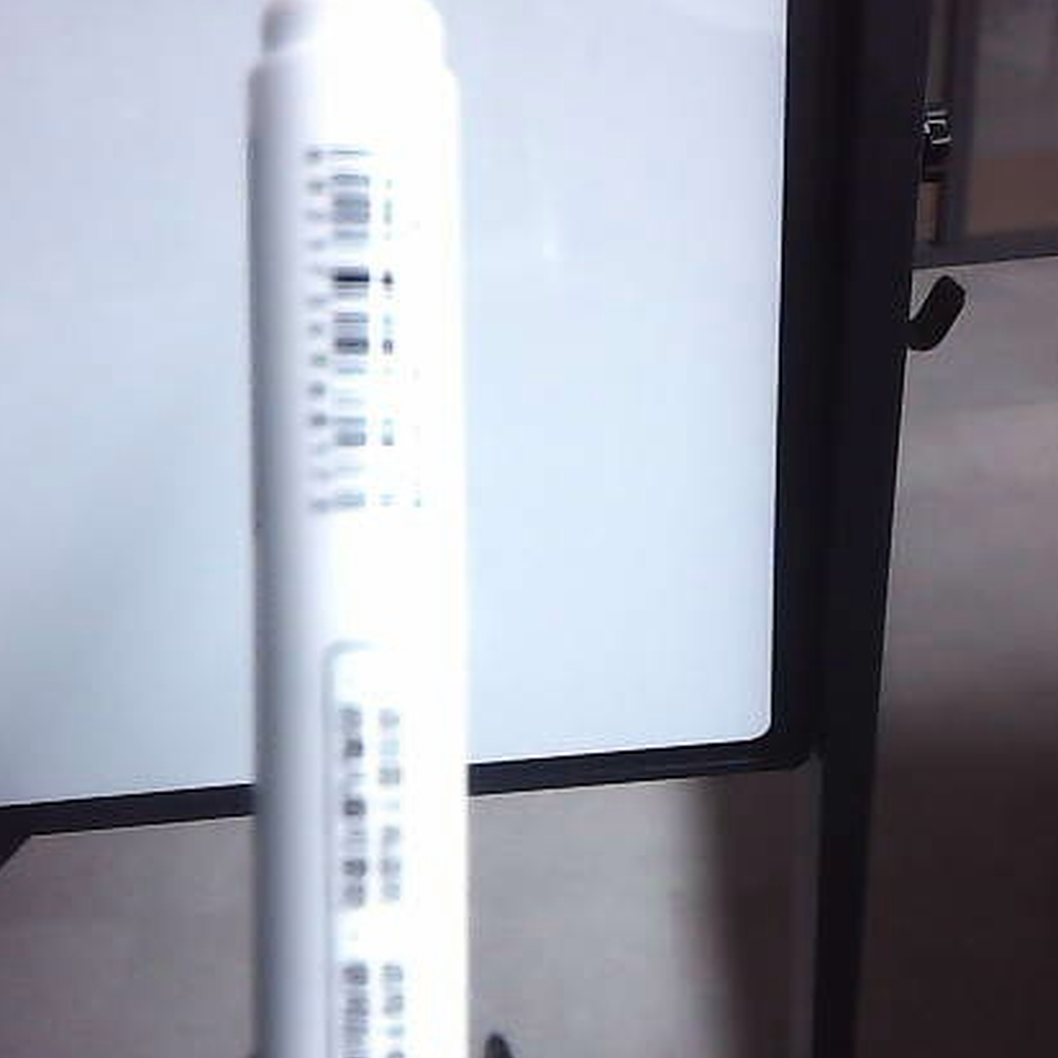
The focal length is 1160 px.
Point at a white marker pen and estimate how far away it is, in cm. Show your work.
Pixel: (354, 116)
Opposite edges: (258, 610), (465, 609)
Span in pixels = √((465 − 258)² + (610 − 609)²) = 207 px
Real span ≈ 1.4 cm
Depth = focal length × real span / span in pixels = 1160 × 1.4 / 207 = 7.8 cm
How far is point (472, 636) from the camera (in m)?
0.443
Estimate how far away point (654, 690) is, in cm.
45.6
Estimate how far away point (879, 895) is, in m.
1.314
